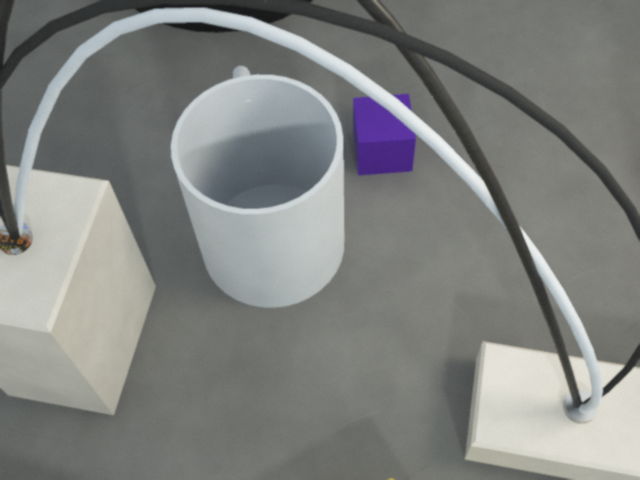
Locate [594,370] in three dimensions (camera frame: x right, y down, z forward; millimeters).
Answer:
(125, 59, 385)

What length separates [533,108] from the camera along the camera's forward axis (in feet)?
0.78

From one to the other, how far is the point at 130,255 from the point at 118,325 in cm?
3.9

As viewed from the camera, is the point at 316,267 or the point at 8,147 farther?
the point at 8,147

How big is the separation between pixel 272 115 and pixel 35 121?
0.563ft

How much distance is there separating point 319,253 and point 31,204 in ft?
0.52

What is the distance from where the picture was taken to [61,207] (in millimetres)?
414

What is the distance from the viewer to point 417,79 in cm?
60.4

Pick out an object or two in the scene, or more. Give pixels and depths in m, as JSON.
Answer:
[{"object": "mug", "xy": [259, 168], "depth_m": 0.541}]

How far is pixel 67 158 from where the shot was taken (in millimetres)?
579

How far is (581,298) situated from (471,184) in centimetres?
23.1

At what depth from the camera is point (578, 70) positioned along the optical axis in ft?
1.98

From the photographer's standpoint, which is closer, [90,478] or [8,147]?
[90,478]

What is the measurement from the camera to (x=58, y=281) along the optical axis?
1.292 feet

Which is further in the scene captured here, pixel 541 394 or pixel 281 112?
pixel 281 112

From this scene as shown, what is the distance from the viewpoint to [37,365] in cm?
43.0

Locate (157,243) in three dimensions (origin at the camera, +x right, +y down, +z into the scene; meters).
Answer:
(-0.104, 0.002, 0.543)

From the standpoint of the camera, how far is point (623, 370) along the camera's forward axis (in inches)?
15.39
